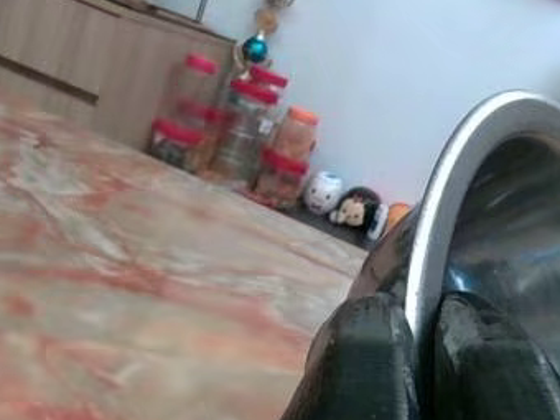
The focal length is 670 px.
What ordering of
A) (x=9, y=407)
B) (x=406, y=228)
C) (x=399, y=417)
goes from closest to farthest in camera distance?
1. (x=399, y=417)
2. (x=406, y=228)
3. (x=9, y=407)

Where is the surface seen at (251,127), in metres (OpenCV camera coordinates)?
(-0.059, -0.181, 1.531)

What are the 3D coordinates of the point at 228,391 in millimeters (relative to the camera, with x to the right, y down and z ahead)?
(-34, 123, 452)

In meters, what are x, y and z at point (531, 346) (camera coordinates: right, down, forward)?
(0.029, 0.016, 0.073)

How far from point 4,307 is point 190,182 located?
487 mm

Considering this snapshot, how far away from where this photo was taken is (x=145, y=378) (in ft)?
1.431

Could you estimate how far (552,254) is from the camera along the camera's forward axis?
0.178m

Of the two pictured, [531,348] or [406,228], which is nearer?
[531,348]

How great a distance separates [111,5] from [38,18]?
0.146 meters

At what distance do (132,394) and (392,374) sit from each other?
0.375m

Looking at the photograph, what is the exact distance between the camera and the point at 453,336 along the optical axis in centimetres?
8.0

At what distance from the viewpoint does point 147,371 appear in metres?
0.446

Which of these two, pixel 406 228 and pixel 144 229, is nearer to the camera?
pixel 406 228

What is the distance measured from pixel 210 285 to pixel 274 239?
21.1 cm

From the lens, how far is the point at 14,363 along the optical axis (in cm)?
40.6

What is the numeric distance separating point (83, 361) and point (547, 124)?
0.358 meters

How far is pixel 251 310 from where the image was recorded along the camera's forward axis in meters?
0.597

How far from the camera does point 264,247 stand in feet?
2.547

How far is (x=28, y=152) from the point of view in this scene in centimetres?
80.8

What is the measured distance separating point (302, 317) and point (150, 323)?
0.164 meters

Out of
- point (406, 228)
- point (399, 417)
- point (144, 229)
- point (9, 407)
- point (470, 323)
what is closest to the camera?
point (399, 417)

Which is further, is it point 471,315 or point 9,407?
point 9,407

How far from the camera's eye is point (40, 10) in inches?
52.26
